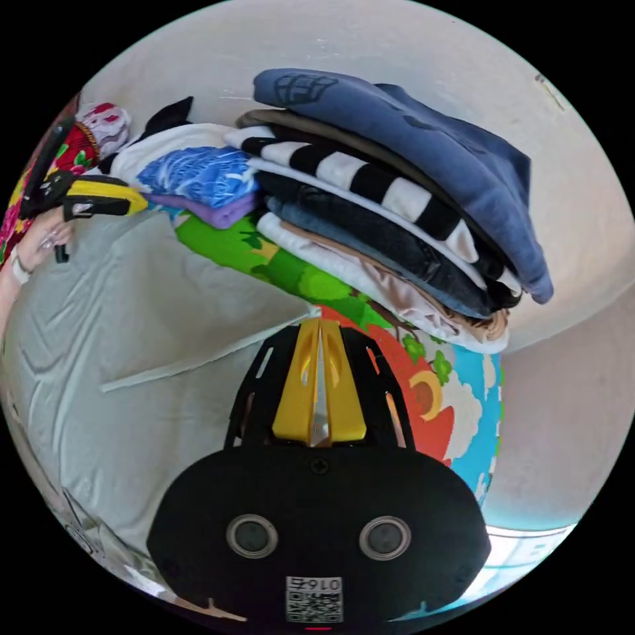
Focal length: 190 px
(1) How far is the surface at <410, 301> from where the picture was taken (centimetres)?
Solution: Close to 26.7 cm.
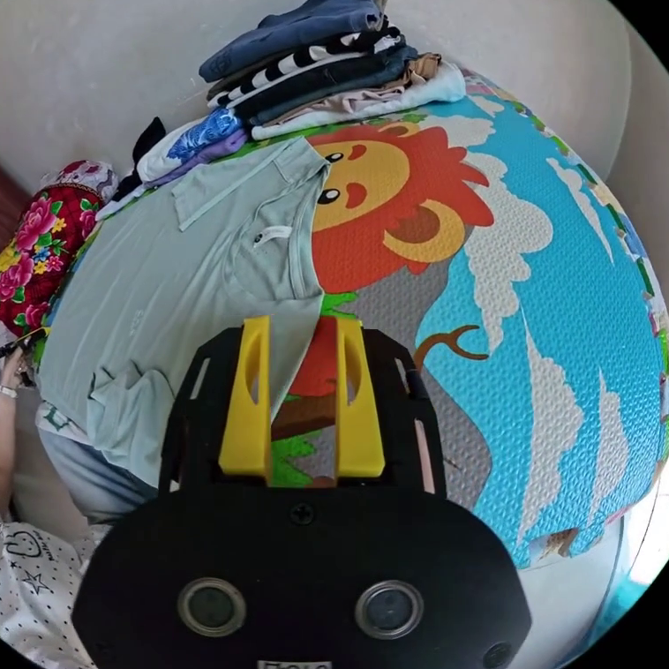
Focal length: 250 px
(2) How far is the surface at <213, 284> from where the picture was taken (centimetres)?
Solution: Close to 33.2 cm.
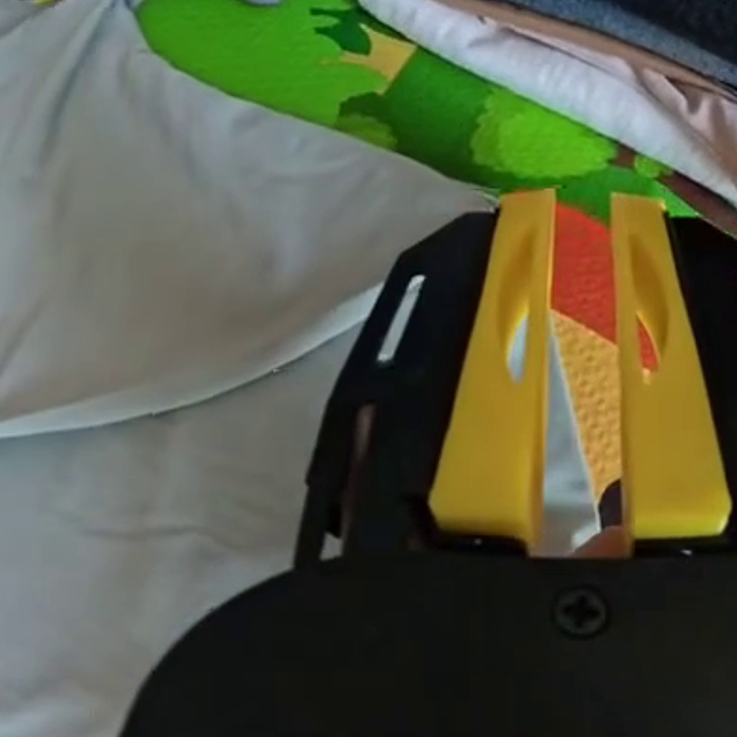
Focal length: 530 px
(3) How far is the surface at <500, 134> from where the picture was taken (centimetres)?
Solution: Close to 29.2 cm.
